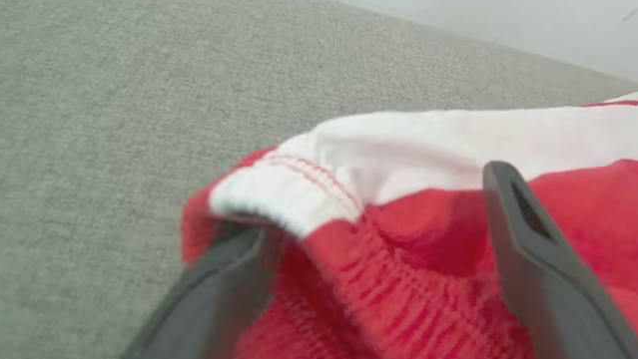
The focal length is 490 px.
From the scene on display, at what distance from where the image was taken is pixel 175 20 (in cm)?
19.3

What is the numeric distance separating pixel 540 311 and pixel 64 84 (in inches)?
5.64

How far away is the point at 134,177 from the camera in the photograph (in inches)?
5.16

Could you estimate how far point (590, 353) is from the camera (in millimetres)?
62

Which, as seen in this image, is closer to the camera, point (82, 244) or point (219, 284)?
point (219, 284)

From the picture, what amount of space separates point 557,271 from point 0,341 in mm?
100

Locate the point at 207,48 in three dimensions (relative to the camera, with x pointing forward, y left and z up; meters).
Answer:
(0.182, 0.042, 0.049)

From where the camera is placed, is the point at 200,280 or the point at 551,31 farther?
the point at 551,31

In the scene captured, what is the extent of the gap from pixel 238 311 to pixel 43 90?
10.6 cm

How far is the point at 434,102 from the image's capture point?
187mm

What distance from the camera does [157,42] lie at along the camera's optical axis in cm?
17.8

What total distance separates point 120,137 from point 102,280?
0.148ft

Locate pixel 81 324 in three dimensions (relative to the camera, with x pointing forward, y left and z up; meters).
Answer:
(0.104, 0.046, -0.028)

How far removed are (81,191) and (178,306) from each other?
6.4 cm

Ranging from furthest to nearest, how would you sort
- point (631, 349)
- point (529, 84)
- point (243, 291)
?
point (529, 84) > point (243, 291) > point (631, 349)

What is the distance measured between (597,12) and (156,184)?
43.5 cm

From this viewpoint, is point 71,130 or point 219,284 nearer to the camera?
point 219,284

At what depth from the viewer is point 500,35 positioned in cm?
43.0

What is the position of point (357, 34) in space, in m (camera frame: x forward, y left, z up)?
(0.223, -0.018, 0.068)

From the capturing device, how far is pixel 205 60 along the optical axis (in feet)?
0.575

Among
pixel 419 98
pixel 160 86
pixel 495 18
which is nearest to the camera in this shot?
pixel 160 86

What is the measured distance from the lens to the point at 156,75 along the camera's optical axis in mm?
163

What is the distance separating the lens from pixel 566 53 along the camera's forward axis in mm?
440
